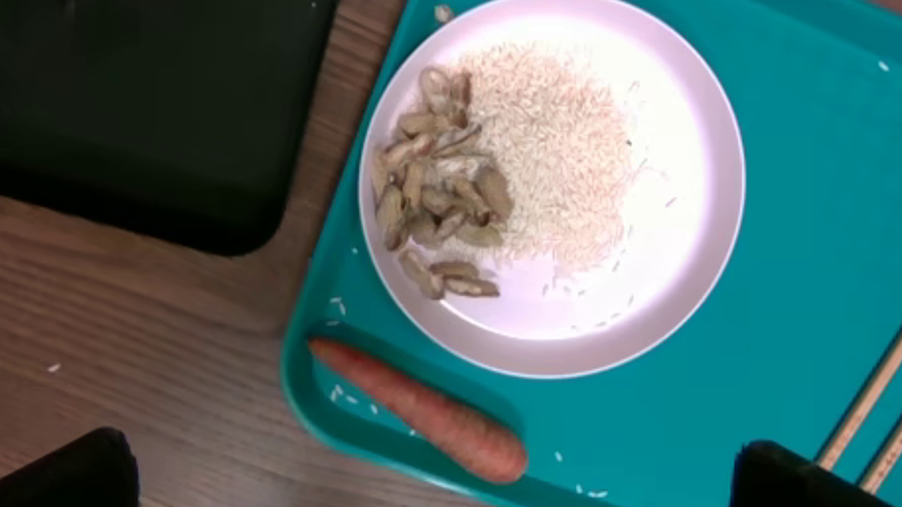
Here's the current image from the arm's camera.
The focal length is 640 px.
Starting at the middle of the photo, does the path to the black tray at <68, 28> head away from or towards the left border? towards
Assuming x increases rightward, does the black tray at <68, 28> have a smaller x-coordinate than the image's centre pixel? yes
